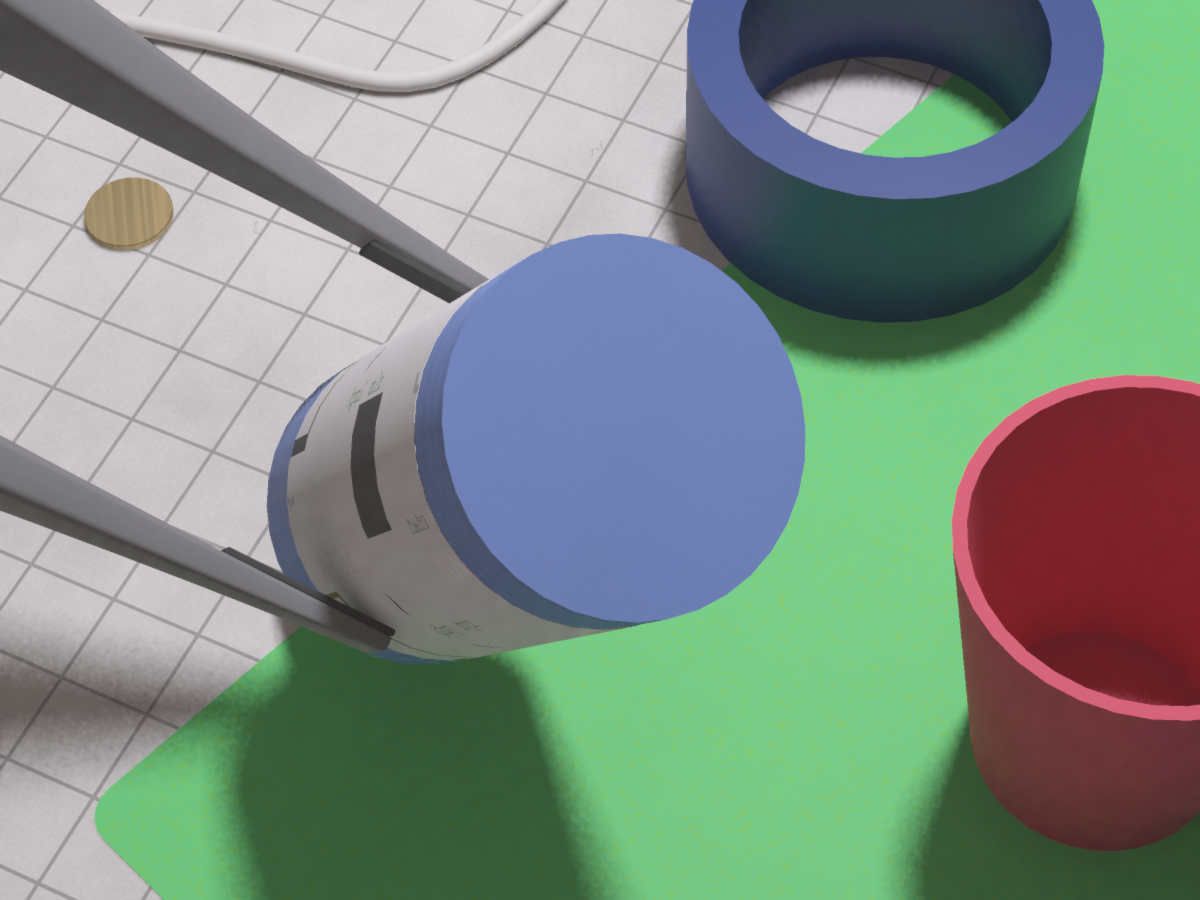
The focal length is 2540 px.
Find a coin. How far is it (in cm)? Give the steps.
Pixel: (128, 213)
Edge pixels: (84, 213), (173, 213)
Size in pixels = 173 − 84 = 89 px
Physical size ≈ 2.3 cm
Distance = focal length × physical size ÷ size in pixels = 2540 × 2.3 ÷ 89 = 65.6 cm
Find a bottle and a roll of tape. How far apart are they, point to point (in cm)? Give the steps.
Bottle: pixel (547, 456), depth ≈ 41.9 cm
Roll of tape: pixel (882, 208), depth ≈ 59.3 cm
Difference in the image plane ≈ 9.4 cm
Depth difference = 59.3 − 41.9 = 17.4 cm
Distance = √(difference in the image plane² + depth difference²) = √(9.4² + 17.4²) = 19.8 cm
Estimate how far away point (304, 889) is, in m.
0.548
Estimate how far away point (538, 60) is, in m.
0.681
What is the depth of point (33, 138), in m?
0.669
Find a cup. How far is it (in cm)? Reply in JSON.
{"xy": [1089, 606], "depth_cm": 56.8}
